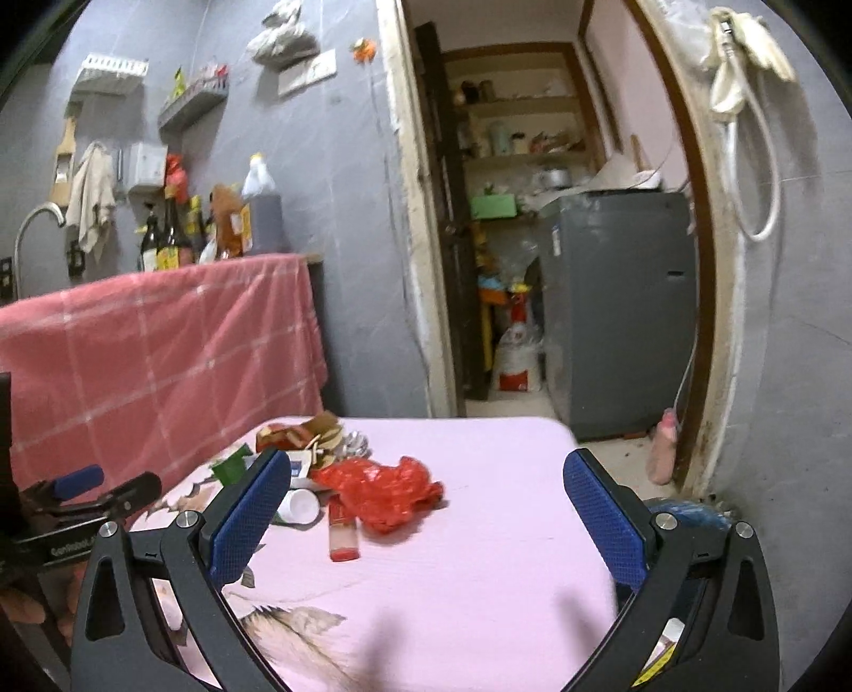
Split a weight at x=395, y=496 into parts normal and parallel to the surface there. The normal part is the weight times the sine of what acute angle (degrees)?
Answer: 27°
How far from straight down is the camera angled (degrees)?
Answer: 77°
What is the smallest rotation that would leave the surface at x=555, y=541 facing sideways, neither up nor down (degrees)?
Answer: 90°
